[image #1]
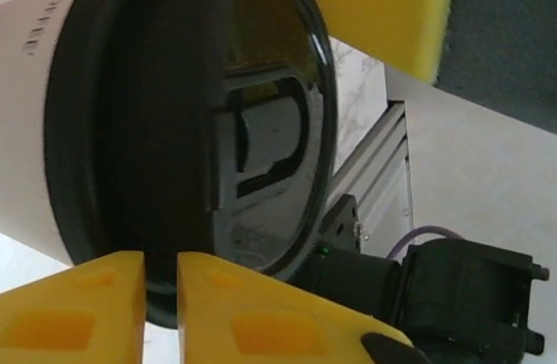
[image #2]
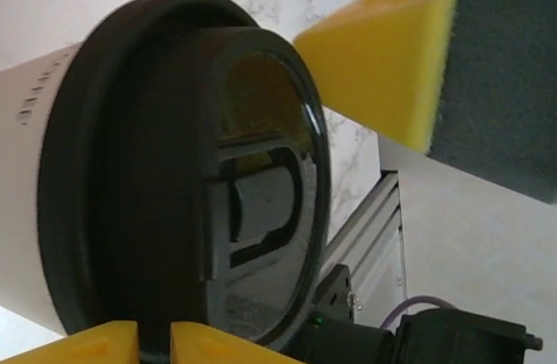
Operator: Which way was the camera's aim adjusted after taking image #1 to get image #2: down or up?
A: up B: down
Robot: A
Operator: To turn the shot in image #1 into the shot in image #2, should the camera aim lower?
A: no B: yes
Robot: A
